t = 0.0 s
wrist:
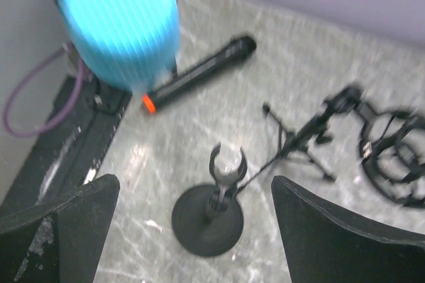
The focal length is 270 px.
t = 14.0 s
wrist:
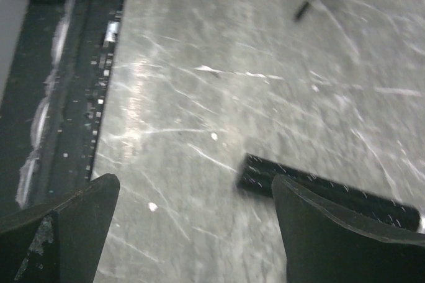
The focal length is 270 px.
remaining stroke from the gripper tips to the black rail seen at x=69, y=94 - 17.3 cm
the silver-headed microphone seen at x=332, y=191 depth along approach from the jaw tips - 6.2 cm
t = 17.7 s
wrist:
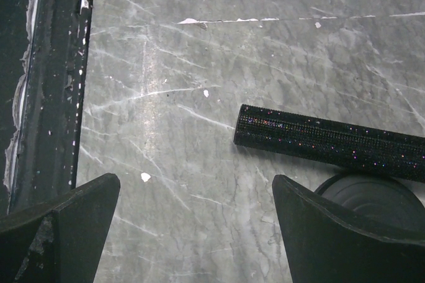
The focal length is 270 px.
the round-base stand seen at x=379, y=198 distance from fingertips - 18.7 cm
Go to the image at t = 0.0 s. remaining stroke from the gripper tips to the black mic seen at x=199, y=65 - 35.2 cm
